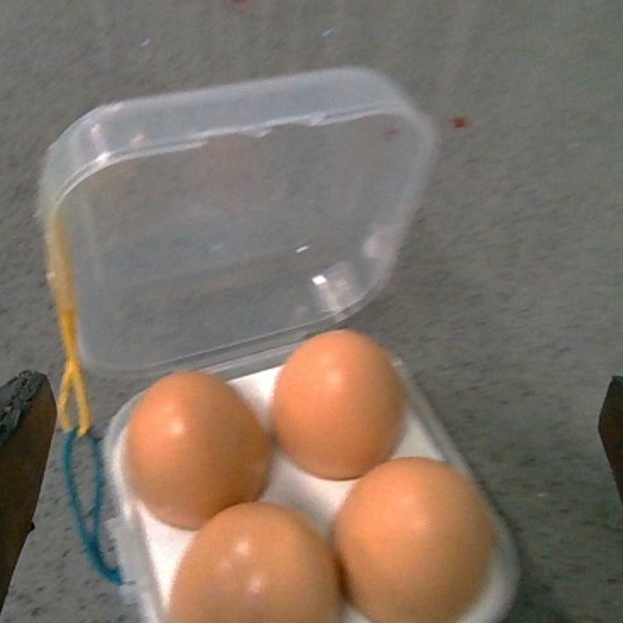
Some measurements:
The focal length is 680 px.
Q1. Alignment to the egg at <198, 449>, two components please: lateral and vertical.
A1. left: 25 mm and down: 71 mm

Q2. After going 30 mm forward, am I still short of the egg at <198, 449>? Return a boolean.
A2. true

